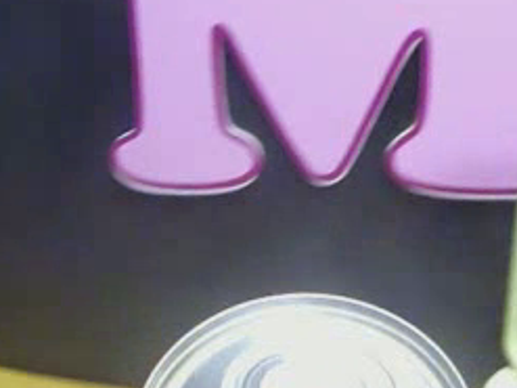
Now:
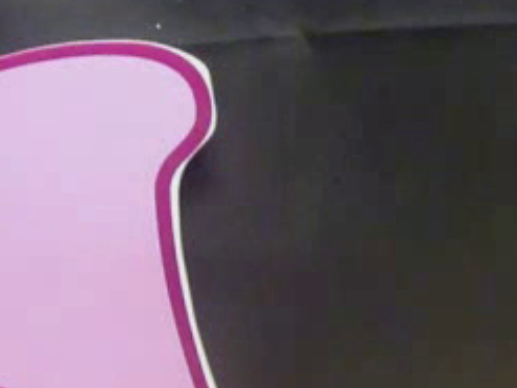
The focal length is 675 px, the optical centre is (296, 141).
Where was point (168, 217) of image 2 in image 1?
out of view
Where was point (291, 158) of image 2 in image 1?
out of view
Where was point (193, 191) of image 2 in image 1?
out of view
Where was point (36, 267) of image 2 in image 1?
out of view
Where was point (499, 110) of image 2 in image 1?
out of view
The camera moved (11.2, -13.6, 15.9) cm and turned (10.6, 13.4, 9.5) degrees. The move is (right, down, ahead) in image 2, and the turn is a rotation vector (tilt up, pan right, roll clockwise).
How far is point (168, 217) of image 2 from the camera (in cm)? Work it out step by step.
Match in image 1: out of view, so can't triangulate
Depth ≈ 27.3 cm
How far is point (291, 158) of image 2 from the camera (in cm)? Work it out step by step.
Match in image 1: out of view, so can't triangulate
Depth ≈ 27.4 cm
